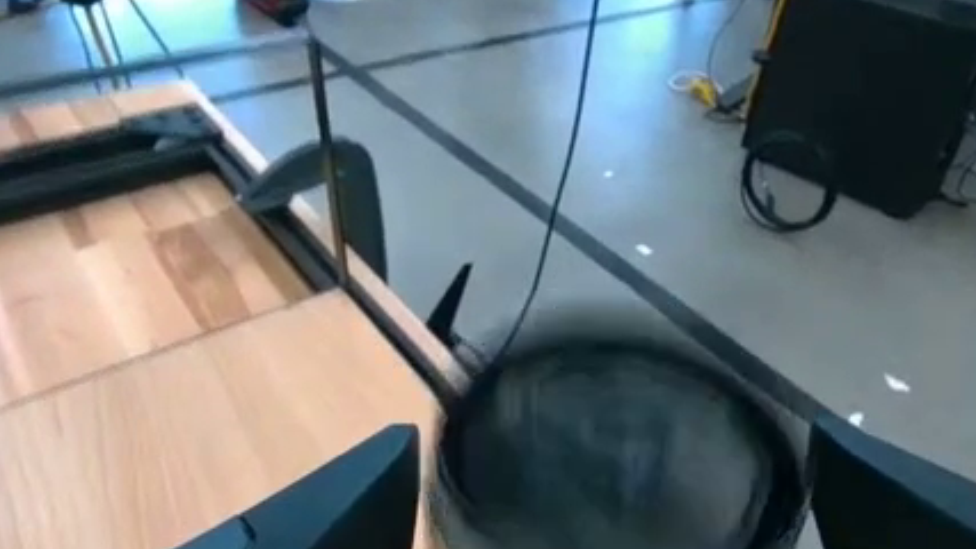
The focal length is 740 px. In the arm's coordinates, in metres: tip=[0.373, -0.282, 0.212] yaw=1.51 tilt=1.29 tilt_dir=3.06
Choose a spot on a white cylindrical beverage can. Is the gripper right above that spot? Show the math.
White cylindrical beverage can: pixel (613, 524)
Spot straight below the gripper: (622, 447)
Offset right in the image ≈ -0.003 m
Offset up in the image ≈ -0.017 m
Image right, in the arm's axes = (cos(yaw), sin(yaw)) = (cos(1.51), sin(1.51)) = (0.061, 0.998)
Image up, in the arm's axes = (-sin(yaw), cos(yaw)) = (-0.998, 0.061)
Move = offset right × image right + offset up × image up = -0.003 × (0.061, 0.998) + (-0.017) × (-0.998, 0.061) = (0.017, -0.004) m
New position = tip + move = (0.373, -0.282) + (0.017, -0.004) = (0.390, -0.286) m
Length of the move = √(0.017² + (-0.004)²) = 0.017 m
Lined up (within 0.02 m)? 0.017 < 0.02, so yes
